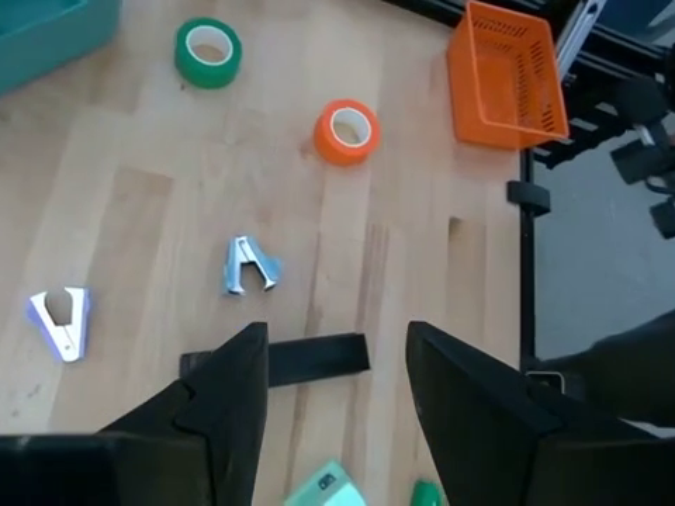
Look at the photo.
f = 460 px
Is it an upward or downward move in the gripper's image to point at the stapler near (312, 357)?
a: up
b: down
b: down
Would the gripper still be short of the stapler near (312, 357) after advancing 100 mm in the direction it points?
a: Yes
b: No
a: Yes
